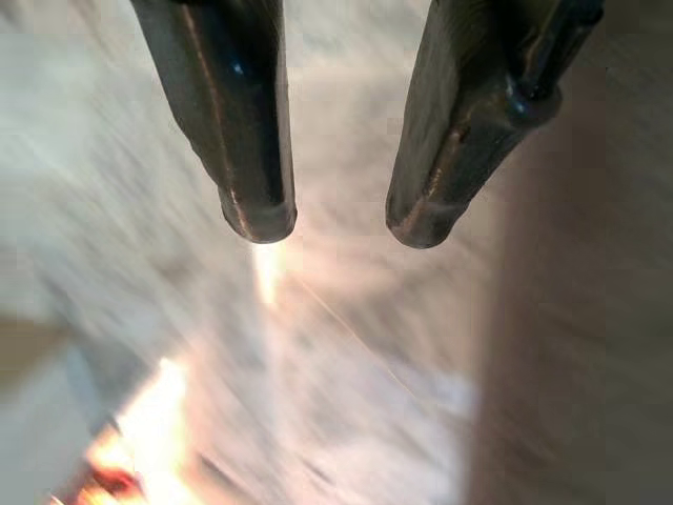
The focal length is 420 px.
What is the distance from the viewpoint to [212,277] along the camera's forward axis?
2.724 feet

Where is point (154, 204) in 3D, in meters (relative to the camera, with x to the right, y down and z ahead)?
(-0.368, -0.091, 0.820)

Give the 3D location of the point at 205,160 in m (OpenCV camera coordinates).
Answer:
(-0.021, -0.014, 0.066)

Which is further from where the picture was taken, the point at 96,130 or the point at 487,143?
the point at 96,130

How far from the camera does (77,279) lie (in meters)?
0.902

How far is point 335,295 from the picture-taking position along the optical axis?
81.2 centimetres

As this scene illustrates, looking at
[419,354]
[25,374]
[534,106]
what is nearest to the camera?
[534,106]

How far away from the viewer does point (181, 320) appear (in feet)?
2.876

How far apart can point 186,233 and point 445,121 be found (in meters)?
0.823

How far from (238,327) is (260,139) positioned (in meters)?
0.833

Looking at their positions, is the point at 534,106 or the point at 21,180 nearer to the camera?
the point at 534,106

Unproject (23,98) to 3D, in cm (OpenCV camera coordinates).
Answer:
(-64.5, -31.2, 83.7)

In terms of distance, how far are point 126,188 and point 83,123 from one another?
158 mm

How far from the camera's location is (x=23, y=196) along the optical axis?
86.9 centimetres

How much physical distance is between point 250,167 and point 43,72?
3.358ft

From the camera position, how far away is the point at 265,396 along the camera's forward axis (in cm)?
88.6

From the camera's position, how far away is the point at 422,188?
0.243 feet

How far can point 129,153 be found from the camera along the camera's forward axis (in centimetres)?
81.3

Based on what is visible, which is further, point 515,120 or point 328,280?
point 328,280

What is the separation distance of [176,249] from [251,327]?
21.9 cm

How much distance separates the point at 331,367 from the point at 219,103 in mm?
820

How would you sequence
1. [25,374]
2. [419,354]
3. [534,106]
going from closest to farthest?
[534,106] < [419,354] < [25,374]

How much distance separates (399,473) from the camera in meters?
0.865
